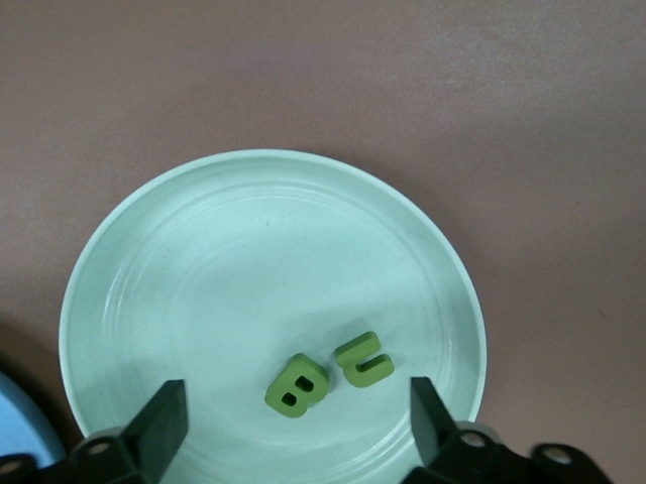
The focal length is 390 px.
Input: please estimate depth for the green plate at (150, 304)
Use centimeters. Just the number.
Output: 19.9
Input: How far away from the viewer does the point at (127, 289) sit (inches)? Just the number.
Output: 7.6
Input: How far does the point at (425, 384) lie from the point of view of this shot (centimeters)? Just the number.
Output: 14.0
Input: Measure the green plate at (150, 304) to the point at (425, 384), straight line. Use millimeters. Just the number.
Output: 140
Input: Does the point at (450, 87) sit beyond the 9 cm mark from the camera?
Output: yep
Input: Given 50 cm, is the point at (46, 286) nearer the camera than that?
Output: yep
